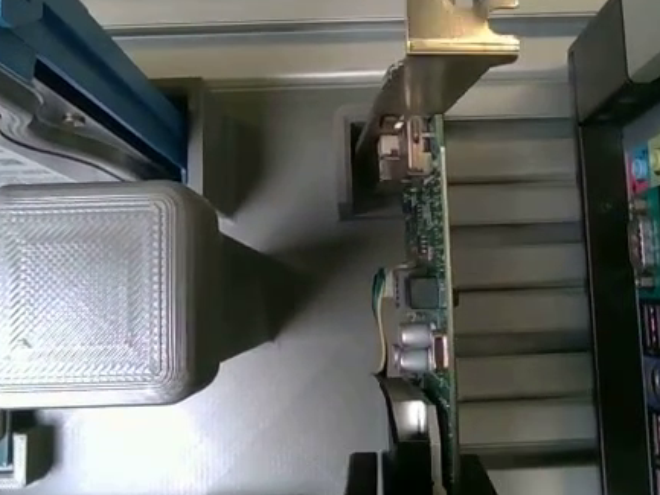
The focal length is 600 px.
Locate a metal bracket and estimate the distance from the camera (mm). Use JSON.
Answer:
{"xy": [454, 32], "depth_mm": 104}

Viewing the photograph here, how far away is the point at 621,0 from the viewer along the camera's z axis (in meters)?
0.169

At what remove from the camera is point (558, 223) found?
21.6cm

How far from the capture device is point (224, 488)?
211mm

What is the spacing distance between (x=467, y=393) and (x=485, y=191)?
75 millimetres

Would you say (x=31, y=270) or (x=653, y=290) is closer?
(x=31, y=270)

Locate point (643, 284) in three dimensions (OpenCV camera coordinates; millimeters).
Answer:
(103, 12, 189)

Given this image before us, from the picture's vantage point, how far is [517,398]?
0.214 metres

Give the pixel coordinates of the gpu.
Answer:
[427, 267]

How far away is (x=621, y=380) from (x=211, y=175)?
150 millimetres

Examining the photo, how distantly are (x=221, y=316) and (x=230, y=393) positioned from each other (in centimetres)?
13.1

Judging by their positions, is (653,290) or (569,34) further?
(569,34)

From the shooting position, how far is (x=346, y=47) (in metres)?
0.227

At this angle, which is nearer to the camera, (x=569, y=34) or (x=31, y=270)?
(x=31, y=270)

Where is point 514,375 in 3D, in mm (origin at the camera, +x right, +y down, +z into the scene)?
(67, 47, 214)

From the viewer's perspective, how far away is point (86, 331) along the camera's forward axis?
76mm

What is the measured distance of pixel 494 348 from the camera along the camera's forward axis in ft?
0.709

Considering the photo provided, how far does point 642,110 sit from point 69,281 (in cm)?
17.6

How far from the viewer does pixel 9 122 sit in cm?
12.4
